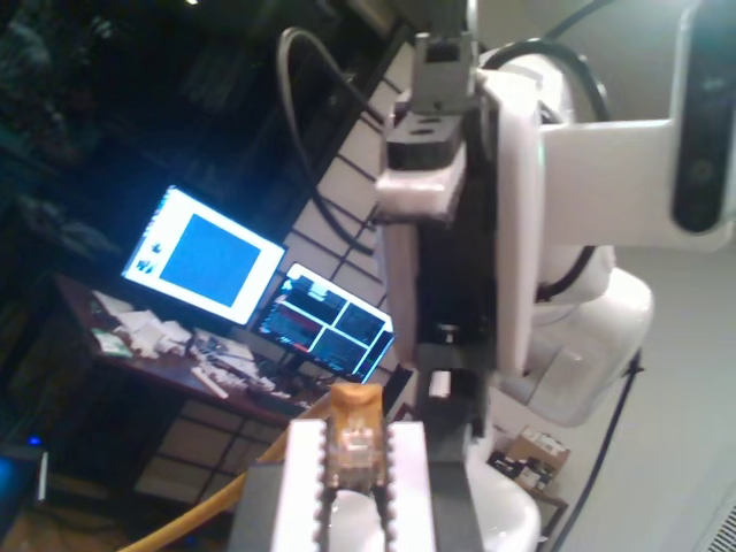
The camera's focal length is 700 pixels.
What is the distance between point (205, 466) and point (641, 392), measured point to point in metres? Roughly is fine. About 1.7 m
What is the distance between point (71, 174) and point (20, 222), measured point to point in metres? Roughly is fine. About 0.2 m
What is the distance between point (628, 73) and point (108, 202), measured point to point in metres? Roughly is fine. About 1.9 m
